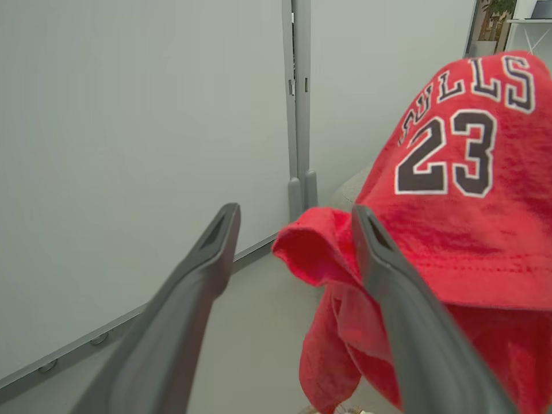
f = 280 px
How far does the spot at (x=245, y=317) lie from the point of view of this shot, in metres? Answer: 0.73m.
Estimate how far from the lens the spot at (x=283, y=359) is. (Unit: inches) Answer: 25in.
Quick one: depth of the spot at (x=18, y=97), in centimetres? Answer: 43cm.
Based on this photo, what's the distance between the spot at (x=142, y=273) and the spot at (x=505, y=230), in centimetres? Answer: 71cm.
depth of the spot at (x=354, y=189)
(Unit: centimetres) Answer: 56cm.
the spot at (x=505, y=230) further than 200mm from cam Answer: Nope.
